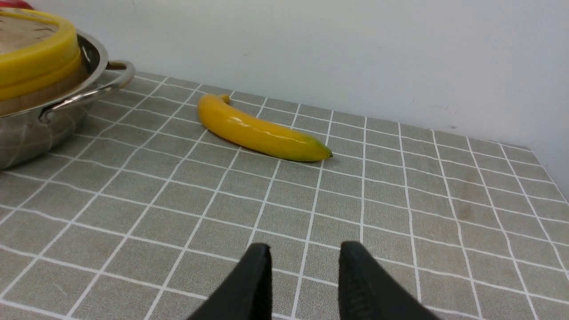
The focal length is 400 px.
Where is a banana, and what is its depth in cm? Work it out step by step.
Location: (262, 130)
Opposite edges: (198, 104), (317, 161)
Apparent span = √((317 − 198)² + (161 − 104)²) = 132 px
True span ≈ 16.7 cm
Distance = focal length × true span / apparent span = 400 × 16.7 / 132 = 50.6 cm
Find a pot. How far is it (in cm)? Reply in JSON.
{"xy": [26, 129], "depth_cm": 35.7}
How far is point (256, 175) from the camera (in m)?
0.44
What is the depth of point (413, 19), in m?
0.52
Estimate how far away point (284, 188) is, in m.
0.43
